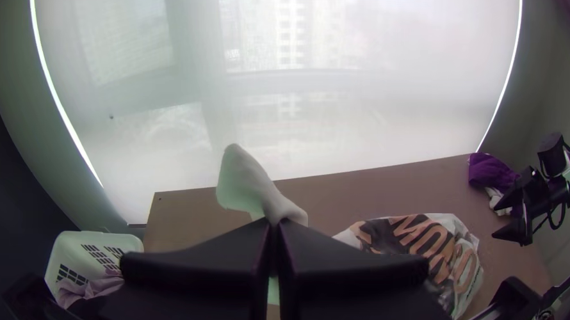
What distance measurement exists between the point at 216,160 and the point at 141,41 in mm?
438

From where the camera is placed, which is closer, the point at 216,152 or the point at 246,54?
the point at 246,54

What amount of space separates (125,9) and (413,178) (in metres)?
0.92

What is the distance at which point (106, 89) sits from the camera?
1.523 ft

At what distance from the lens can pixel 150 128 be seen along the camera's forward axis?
22.94 inches

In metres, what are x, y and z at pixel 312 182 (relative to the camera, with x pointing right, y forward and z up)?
(0.071, 0.570, -0.057)

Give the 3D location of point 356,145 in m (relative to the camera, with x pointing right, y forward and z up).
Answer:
(0.252, 0.751, 0.051)

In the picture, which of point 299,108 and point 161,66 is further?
point 299,108

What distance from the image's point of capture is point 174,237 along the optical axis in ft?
1.44

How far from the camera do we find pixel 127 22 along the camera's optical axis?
36.8 cm

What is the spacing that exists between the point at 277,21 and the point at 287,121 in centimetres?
29.6

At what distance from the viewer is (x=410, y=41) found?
525mm

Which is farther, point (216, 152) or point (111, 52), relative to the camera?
point (216, 152)

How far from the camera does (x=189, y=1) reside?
1.276ft

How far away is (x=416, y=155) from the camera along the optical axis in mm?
830

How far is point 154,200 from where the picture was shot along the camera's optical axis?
1.686 feet

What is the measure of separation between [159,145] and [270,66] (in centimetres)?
42.5

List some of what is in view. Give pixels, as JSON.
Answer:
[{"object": "white basket", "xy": [86, 253]}]
